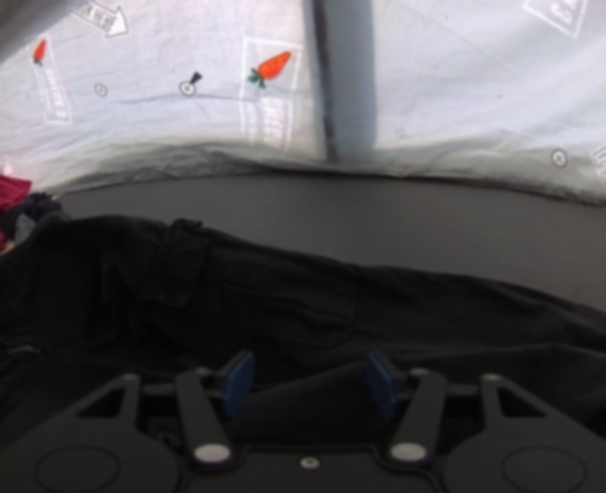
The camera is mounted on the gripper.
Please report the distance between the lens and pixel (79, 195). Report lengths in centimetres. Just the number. 60.5
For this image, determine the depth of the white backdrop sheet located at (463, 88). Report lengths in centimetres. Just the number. 36.5
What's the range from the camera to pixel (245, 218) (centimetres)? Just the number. 44.8
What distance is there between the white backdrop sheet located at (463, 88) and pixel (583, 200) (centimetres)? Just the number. 26.7
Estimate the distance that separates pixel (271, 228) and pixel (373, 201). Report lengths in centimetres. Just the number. 13.8
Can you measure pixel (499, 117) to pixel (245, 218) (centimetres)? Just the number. 37.1
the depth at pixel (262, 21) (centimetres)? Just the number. 36.2
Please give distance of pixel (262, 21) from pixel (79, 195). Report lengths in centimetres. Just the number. 51.5
